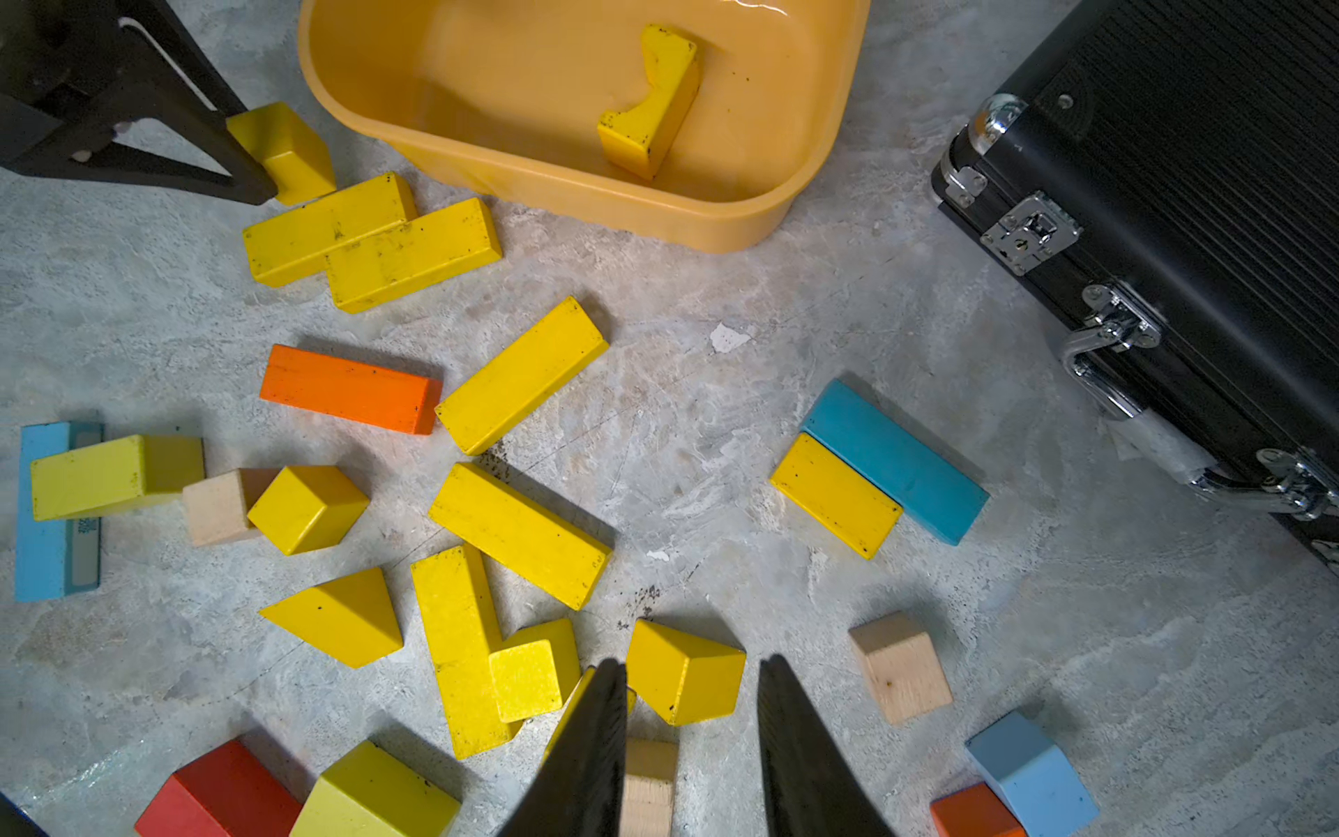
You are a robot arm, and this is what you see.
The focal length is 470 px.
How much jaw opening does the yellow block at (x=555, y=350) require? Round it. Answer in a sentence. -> The true width of the yellow block at (x=555, y=350) is 3 cm.
